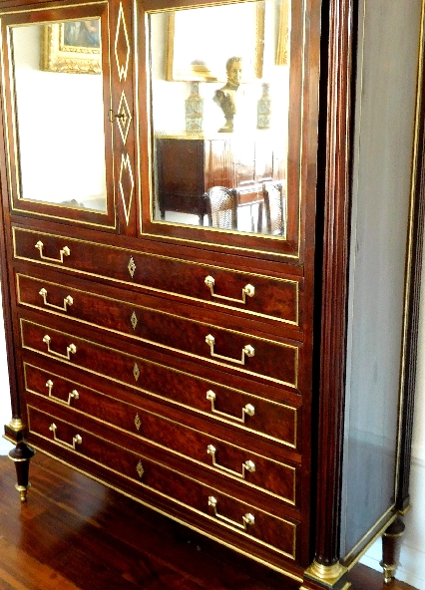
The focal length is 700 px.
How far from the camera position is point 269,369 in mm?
1749

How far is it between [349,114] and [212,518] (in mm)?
1171

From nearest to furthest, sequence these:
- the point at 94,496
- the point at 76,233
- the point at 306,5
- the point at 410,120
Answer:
the point at 306,5 < the point at 410,120 < the point at 76,233 < the point at 94,496

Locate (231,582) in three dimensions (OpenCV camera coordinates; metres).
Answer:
(0.06, 0.89, 2.21)

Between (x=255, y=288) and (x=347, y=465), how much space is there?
0.50 meters

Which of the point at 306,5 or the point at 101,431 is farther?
the point at 101,431

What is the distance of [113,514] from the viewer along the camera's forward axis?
8.32 feet

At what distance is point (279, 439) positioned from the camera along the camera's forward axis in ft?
5.84

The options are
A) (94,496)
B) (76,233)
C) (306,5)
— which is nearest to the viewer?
(306,5)

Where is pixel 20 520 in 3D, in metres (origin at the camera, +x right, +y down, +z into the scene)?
(-0.68, 0.80, 2.52)

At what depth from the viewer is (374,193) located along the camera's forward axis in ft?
5.43

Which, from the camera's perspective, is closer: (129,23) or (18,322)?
(129,23)

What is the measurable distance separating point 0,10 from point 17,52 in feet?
0.45

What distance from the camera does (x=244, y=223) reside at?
1710mm

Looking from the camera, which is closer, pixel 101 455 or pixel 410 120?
pixel 410 120

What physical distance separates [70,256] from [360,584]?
1.36 meters

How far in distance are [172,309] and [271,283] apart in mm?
355

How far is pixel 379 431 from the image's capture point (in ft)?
6.26

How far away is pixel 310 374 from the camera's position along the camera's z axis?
1.67 meters

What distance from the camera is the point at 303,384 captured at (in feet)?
5.55

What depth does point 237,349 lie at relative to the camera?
180 cm

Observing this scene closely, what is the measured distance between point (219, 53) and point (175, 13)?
0.52 feet

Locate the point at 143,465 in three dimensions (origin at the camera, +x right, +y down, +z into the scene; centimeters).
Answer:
(-21, 52, 215)
